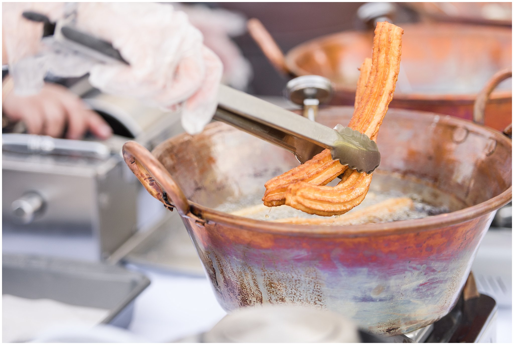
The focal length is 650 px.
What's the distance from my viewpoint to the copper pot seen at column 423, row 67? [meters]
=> around 0.978 meters
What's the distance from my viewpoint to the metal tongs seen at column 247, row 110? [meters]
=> around 0.472 meters
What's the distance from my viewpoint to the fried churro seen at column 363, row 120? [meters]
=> around 0.549 meters
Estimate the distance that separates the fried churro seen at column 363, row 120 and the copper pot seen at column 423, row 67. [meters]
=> around 0.472 meters
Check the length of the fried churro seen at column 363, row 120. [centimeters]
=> around 16.5 centimeters
